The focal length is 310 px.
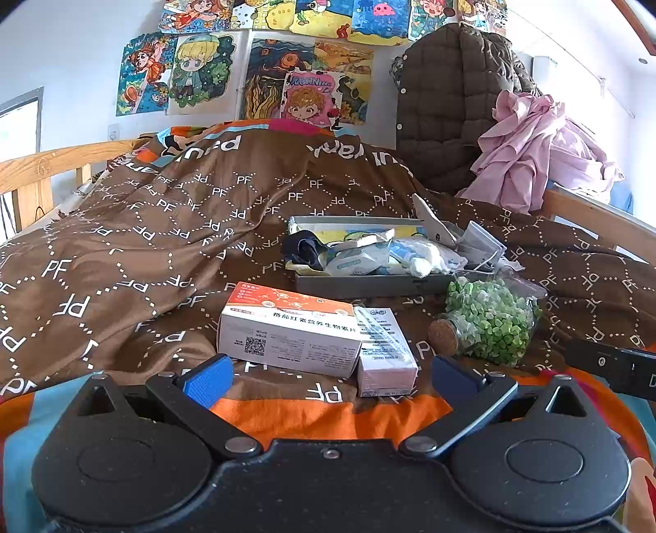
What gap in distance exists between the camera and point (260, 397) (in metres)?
0.213

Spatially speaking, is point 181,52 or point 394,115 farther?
point 394,115

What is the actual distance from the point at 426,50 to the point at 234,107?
76.2cm

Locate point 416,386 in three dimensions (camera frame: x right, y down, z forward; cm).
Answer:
(8.3, 10.2, 28.1)

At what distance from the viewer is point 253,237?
21.62 inches

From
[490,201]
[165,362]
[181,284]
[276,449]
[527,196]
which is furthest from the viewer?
[490,201]

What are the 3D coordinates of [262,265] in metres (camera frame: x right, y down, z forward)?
(-0.107, -0.027, 0.465)

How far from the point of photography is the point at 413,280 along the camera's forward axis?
1.315 ft

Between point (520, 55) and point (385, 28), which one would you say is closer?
point (385, 28)

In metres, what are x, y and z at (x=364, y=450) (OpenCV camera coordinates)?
(0.007, 0.037, 0.061)

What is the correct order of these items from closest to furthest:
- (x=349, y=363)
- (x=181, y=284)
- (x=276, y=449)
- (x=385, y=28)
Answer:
(x=276, y=449)
(x=349, y=363)
(x=181, y=284)
(x=385, y=28)

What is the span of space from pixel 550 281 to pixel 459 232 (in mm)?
237

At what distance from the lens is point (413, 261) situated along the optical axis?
375 mm

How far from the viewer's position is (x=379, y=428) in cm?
22.4

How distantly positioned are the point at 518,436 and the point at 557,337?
0.366 meters

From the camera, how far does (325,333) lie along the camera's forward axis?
0.266m

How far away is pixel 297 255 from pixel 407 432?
251mm

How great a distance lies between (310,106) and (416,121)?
0.458m

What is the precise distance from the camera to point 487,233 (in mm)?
422

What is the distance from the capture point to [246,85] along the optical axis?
3.306 feet

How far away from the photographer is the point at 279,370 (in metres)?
0.264

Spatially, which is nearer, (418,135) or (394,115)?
(418,135)

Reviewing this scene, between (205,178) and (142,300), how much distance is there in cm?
44.1
